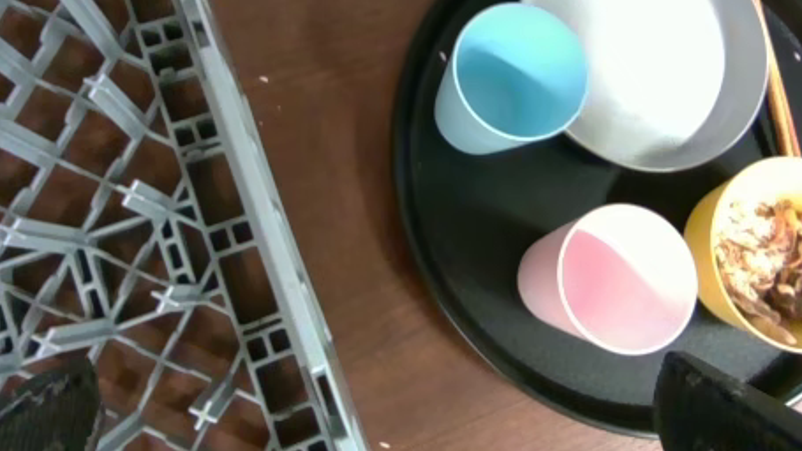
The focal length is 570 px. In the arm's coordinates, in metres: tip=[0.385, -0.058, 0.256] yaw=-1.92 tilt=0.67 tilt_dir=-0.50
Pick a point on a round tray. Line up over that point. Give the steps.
Round tray: at (483, 203)
Going straight down, the gripper lands at: (328, 326)
Offset right in the picture ≈ 0.100 m
Offset up in the picture ≈ 0.079 m
Picture right, in the arm's axes = (cos(yaw), sin(yaw)) = (cos(-1.92), sin(-1.92)) = (-0.342, -0.940)
Picture up, in the arm's axes = (-sin(yaw), cos(yaw)) = (0.940, -0.342)
Move = offset right × picture right + offset up × picture up = 0.100 × (-0.342, -0.940) + 0.079 × (0.940, -0.342) = (0.040, -0.121) m
Goal = tip + move = (0.385, -0.058) + (0.040, -0.121) = (0.425, -0.179) m
Distance to move = √(0.040² + (-0.121)²) = 0.127 m
Lined up before moving (within 0.02 m)? 0.127 ≥ 0.02, so no
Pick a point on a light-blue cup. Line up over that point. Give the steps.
Light-blue cup: at (515, 76)
Going straight down, the gripper lands at: (328, 326)
Offset right in the picture ≈ 0.109 m
Offset up in the picture ≈ 0.151 m
Picture right, in the arm's axes = (cos(yaw), sin(yaw)) = (cos(-1.92), sin(-1.92)) = (-0.342, -0.940)
Picture up, in the arm's axes = (-sin(yaw), cos(yaw)) = (0.940, -0.342)
Move = offset right × picture right + offset up × picture up = 0.109 × (-0.342, -0.940) + 0.151 × (0.940, -0.342) = (0.105, -0.154) m
Goal = tip + move = (0.385, -0.058) + (0.105, -0.154) = (0.490, -0.212) m
Distance to move = √(0.105² + (-0.154)²) = 0.186 m
Lined up before moving (within 0.02 m)? 0.186 ≥ 0.02, so no
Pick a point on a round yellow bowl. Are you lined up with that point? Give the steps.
Round yellow bowl: at (794, 180)
Going straight down, the gripper lands at: (328, 326)
Offset right in the picture ≈ 0.302 m
Offset up in the picture ≈ 0.095 m
Picture right, in the arm's axes = (cos(yaw), sin(yaw)) = (cos(-1.92), sin(-1.92)) = (-0.342, -0.940)
Picture up, in the arm's axes = (-sin(yaw), cos(yaw)) = (0.940, -0.342)
Move = offset right × picture right + offset up × picture up = 0.302 × (-0.342, -0.940) + 0.095 × (0.940, -0.342) = (-0.014, -0.316) m
Goal = tip + move = (0.385, -0.058) + (-0.014, -0.316) = (0.371, -0.374) m
Distance to move = √((-0.014)² + (-0.316)²) = 0.316 m
Lined up (within 0.02 m)? 0.316 ≥ 0.02, so no
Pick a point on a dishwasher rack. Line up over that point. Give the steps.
Dishwasher rack: at (50, 51)
Going straight down, the gripper lands at: (328, 326)
Offset right in the picture ≈ -0.175 m
Offset up in the picture ≈ 0.163 m
Picture right, in the arm's axes = (cos(yaw), sin(yaw)) = (cos(-1.92), sin(-1.92)) = (-0.342, -0.940)
Picture up, in the arm's axes = (-sin(yaw), cos(yaw)) = (0.940, -0.342)
Move = offset right × picture right + offset up × picture up = -0.175 × (-0.342, -0.940) + 0.163 × (0.940, -0.342) = (0.213, 0.109) m
Goal = tip + move = (0.385, -0.058) + (0.213, 0.109) = (0.598, 0.051) m
Distance to move = √(0.213² + 0.109²) = 0.239 m
Lined up before moving (within 0.02 m)? 0.239 ≥ 0.02, so no
